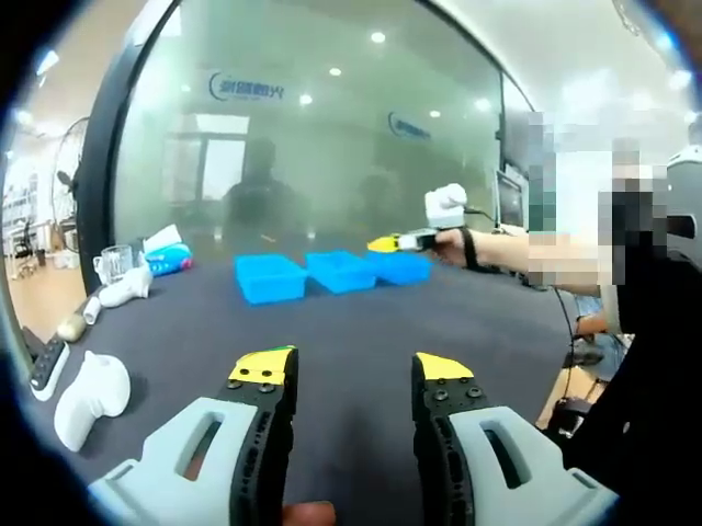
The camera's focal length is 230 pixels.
> the point at column 353, row 297 or the point at column 508, row 243 nearer to camera
point at column 508, row 243
> What margin of depth does the point at column 305, row 169 have over the point at column 357, row 390? Use meters.
0.455
> Along the viewing direction, how far away is the point at column 433, row 202? Use meters.
0.388
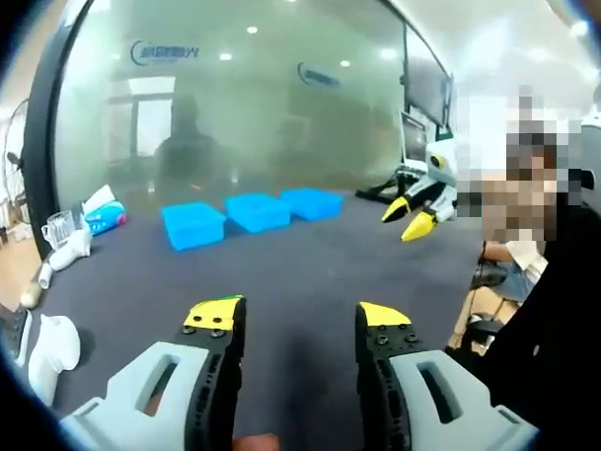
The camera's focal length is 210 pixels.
> the point at column 194, row 219 or the point at column 231, row 40 nearer to camera
point at column 194, row 219
> What margin of depth does the point at column 135, row 192 have over the point at column 270, row 297? Use meters.
0.229
> Along the viewing direction, how far away is the point at column 262, row 256? Use meters.
0.367
